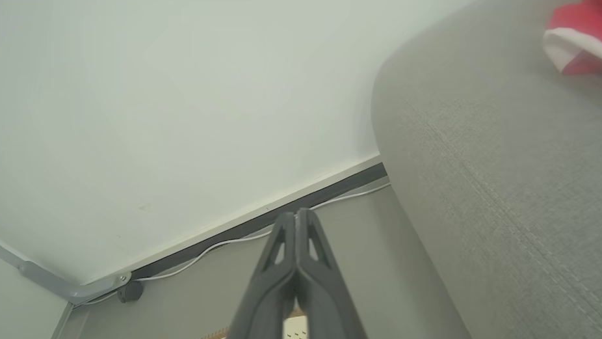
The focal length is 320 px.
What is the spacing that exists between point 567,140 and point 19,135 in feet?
2.846

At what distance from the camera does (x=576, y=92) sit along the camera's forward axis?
23.1 centimetres

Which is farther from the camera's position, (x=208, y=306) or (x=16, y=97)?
(x=208, y=306)

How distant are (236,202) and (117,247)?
1.205ft

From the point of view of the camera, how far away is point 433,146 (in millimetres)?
313

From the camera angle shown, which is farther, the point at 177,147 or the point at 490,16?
the point at 177,147

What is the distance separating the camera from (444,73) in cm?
35.3

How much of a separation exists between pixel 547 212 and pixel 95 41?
673 mm

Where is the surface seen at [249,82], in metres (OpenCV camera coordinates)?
(-0.101, -0.168, 0.635)

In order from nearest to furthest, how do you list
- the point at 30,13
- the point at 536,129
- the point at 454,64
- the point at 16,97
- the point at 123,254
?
1. the point at 536,129
2. the point at 454,64
3. the point at 30,13
4. the point at 16,97
5. the point at 123,254

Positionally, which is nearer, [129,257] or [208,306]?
[208,306]

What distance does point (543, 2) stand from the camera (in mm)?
335

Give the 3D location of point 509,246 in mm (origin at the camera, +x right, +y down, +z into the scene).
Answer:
(139, 52, 213)

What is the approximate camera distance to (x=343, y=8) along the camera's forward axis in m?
0.580

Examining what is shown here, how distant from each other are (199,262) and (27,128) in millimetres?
498

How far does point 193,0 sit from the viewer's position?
544mm

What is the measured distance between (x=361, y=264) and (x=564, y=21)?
50.7 centimetres

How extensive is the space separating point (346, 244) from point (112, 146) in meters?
0.546

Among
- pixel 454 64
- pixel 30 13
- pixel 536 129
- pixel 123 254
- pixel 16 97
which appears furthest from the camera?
pixel 123 254

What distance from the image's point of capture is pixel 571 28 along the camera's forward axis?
0.734ft

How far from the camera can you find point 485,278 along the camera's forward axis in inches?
9.24

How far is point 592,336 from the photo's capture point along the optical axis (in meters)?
0.156

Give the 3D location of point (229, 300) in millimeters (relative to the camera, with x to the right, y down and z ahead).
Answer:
(-168, 304, 718)
